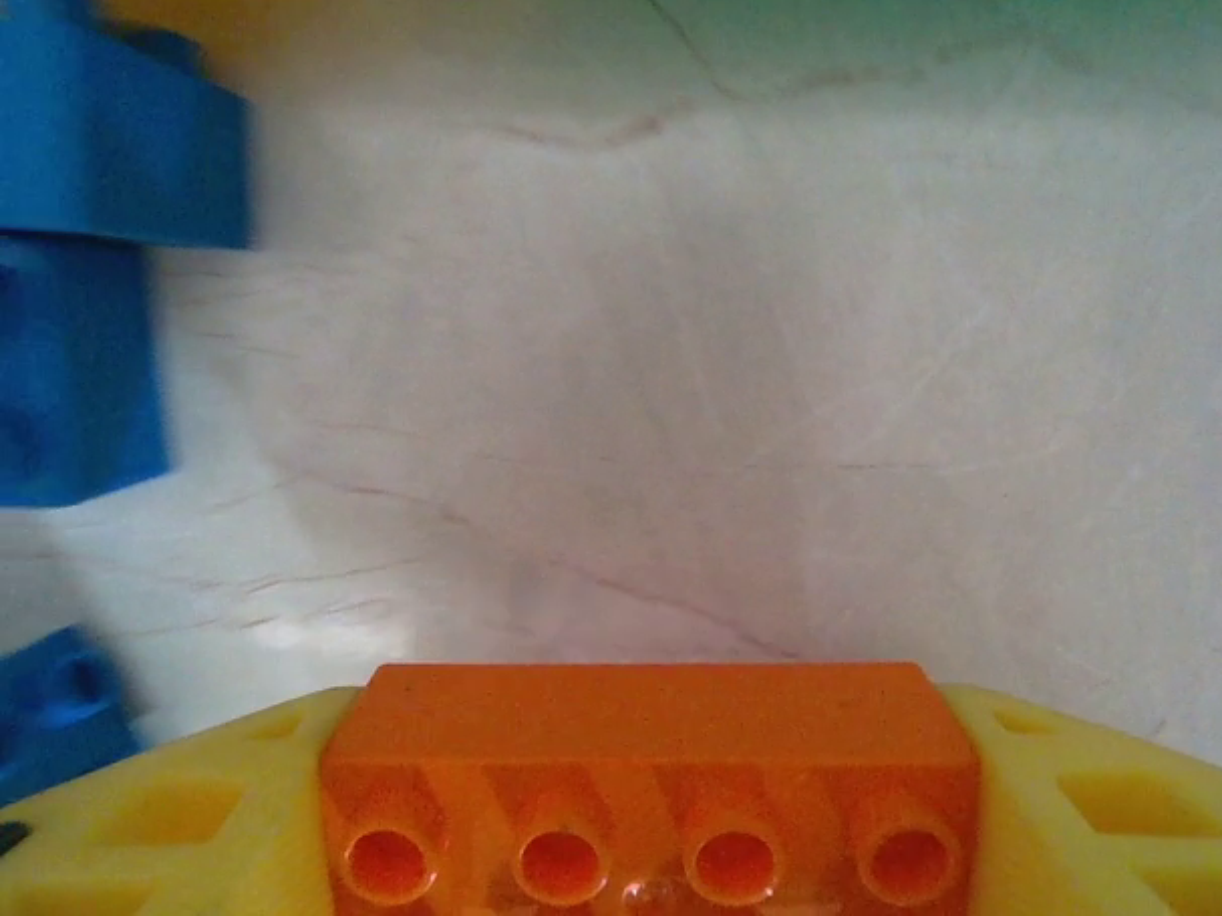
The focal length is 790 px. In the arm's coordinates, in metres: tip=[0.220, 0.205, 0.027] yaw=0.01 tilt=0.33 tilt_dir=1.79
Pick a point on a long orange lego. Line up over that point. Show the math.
Long orange lego: at (691, 786)
Where the gripper would land: (647, 733)
Gap right in the picture ~ 0.005 m
Gap up in the picture ~ 0.005 m (as if seen from straight overhead; perspective puts the point's pixel below the landing spot)
Picture right, in the arm's axes = (cos(yaw), sin(yaw)) = (cos(0.01), sin(0.01)) = (1.000, 0.010)
Picture up, in the arm's axes = (-sin(yaw), cos(yaw)) = (-0.010, 1.000)
Move = gap right * picture right + gap up * picture up = 0.005 * (1.000, 0.010) + 0.005 * (-0.010, 1.000) = (0.005, 0.005) m
Goal = tip + move = (0.220, 0.205) + (0.005, 0.005) = (0.225, 0.210) m
Distance to move = sqrt(0.005**2 + 0.005**2) = 0.007 m
Already lined up (within 0.02 m)? 0.007 < 0.02, so yes
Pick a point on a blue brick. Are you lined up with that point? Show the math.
Blue brick: at (123, 145)
Where the gripper would land: (647, 733)
Gap right in the picture ~ -0.052 m
Gap up in the picture ~ 0.066 m
Picture right, in the arm's axes = (cos(yaw), sin(yaw)) = (cos(0.01), sin(0.01)) = (1.000, 0.010)
Picture up, in the arm's axes = (-sin(yaw), cos(yaw)) = (-0.010, 1.000)
Move = gap right * picture right + gap up * picture up = -0.052 * (1.000, 0.010) + 0.066 * (-0.010, 1.000) = (-0.053, 0.065) m
Goal = tip + move = (0.220, 0.205) + (-0.053, 0.065) = (0.167, 0.270) m
Distance to move = sqrt((-0.053)**2 + 0.065**2) = 0.084 m
Lined up (within 0.02 m)? 0.084 >= 0.02, so no
